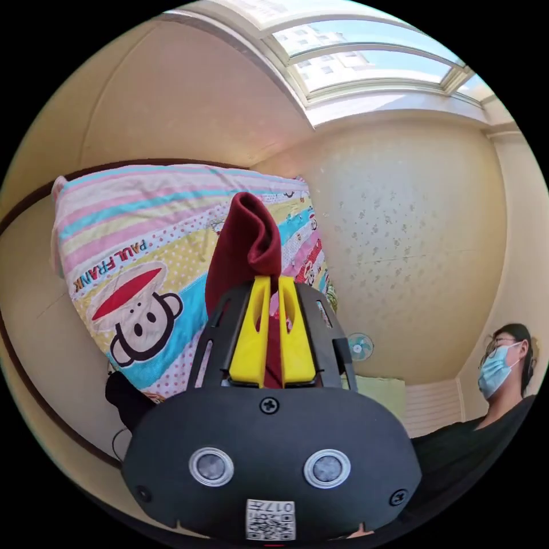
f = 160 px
### How far from the camera would you say the point at (358, 321) is?
181.5 cm

### Taking depth into account, what's the distance between the point at (214, 140) and the point at (398, 166)?
152.4 cm

### Tell me the distance from the viewpoint to the point at (355, 246).
146.1 cm

### Judge whether the point at (214, 140) lies more than 160 cm away from the camera.
No

### How far away does the point at (398, 166) sit from the point where this was shot?
97.1 cm

### Estimate how far from the lens the point at (353, 169) is.
115.7 cm

